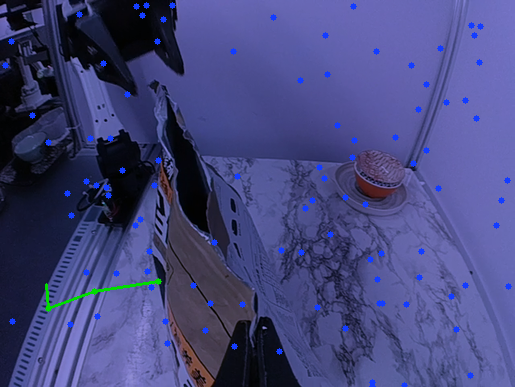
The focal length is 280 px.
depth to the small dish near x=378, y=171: 0.58 m
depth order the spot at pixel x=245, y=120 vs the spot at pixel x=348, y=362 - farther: The spot at pixel x=245, y=120
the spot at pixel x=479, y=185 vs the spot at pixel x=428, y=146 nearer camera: The spot at pixel x=479, y=185
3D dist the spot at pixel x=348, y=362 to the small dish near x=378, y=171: 0.41 m
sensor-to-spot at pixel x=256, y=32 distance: 0.57 m
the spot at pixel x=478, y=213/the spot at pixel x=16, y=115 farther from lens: The spot at pixel x=16, y=115
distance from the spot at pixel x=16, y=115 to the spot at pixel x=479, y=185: 1.77 m
